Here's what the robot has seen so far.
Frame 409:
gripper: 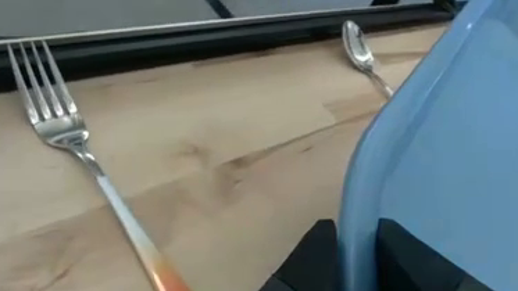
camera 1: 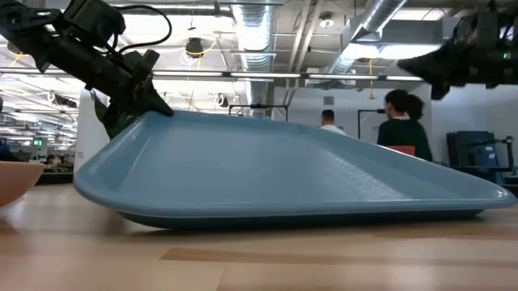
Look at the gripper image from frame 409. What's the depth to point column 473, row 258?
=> Roughly 14.0 cm.
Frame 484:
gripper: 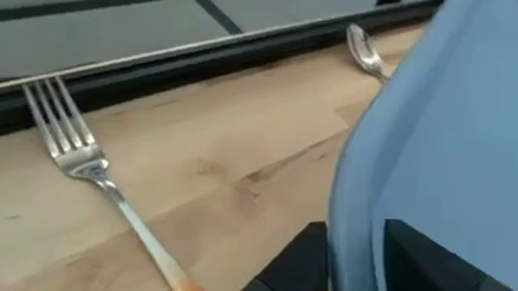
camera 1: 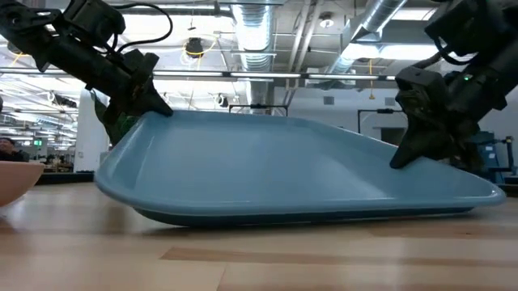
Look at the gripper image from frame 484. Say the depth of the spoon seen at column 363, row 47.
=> Roughly 43.9 cm from the viewpoint.
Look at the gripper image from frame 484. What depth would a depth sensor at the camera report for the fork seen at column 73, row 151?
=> 29.0 cm from the camera.
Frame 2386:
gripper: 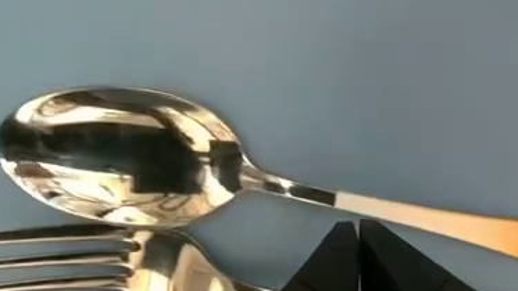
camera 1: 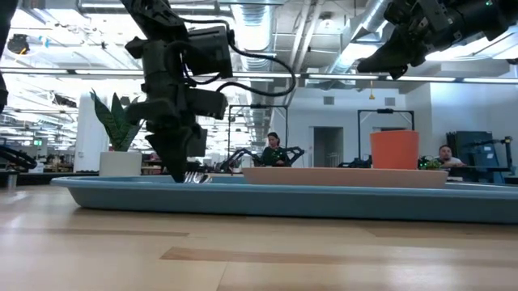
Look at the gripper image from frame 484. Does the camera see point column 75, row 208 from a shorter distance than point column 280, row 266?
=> No
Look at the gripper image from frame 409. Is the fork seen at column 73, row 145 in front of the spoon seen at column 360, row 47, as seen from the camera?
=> Yes
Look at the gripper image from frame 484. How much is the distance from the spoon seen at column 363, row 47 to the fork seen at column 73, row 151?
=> ~28.0 cm
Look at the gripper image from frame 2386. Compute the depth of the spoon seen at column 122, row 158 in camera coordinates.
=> It's roughly 11.2 cm from the lens.
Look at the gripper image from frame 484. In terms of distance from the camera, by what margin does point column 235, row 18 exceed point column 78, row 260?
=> Around 183.9 cm, I think.
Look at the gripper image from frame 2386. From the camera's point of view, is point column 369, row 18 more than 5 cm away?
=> Yes
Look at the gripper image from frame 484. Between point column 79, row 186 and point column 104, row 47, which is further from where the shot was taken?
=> Looks like point column 104, row 47.
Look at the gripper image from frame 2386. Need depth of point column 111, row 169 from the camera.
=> The camera is 11.3 cm from point column 111, row 169.
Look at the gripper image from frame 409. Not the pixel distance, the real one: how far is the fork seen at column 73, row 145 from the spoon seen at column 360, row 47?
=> Around 28.2 cm, point to point.
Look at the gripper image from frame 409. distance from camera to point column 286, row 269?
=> 7.7 cm, roughly.
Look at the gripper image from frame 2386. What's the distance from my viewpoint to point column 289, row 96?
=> The camera is 11.3 cm from point column 289, row 96.
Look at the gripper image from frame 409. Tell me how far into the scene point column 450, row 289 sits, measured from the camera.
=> 6.6 cm or so.
